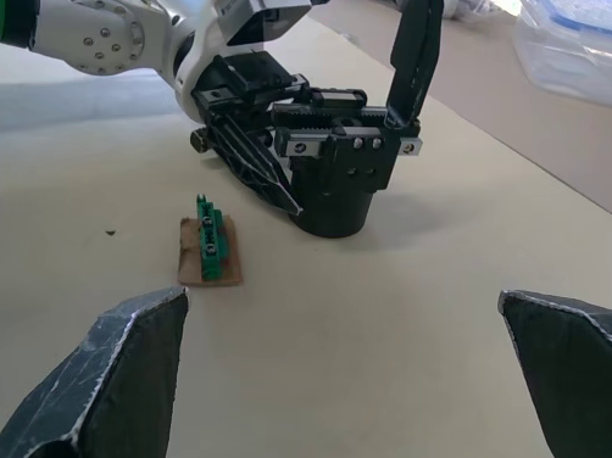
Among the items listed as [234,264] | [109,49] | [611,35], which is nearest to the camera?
[234,264]

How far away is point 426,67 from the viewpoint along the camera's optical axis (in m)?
0.23

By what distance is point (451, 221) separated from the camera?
0.999 ft

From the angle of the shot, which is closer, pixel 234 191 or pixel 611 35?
pixel 234 191

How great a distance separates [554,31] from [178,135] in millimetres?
417

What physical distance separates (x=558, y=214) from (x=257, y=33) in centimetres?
23.5

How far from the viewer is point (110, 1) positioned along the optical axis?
29.1 cm

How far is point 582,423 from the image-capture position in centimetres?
7.3

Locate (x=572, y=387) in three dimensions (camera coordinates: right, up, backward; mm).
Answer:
(44, -26, -76)

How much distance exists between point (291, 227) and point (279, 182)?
1.06 inches

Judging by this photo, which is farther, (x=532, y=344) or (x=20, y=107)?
(x=20, y=107)

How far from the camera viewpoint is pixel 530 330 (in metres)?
0.09

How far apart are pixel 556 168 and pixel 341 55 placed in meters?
0.24

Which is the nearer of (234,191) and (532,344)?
(532,344)

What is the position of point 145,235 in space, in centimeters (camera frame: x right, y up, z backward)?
(-8.2, -0.4, -24.9)

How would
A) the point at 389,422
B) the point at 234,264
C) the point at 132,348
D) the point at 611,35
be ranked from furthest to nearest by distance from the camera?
1. the point at 611,35
2. the point at 234,264
3. the point at 389,422
4. the point at 132,348

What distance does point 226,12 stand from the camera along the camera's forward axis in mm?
264

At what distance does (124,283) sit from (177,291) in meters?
0.14

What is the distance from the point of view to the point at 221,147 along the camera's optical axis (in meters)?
0.29

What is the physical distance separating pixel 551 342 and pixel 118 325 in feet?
0.24

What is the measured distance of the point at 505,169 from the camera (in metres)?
0.37

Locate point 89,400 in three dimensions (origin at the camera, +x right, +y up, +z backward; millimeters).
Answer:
(-27, -22, -61)

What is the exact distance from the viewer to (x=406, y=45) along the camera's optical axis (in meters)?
0.23
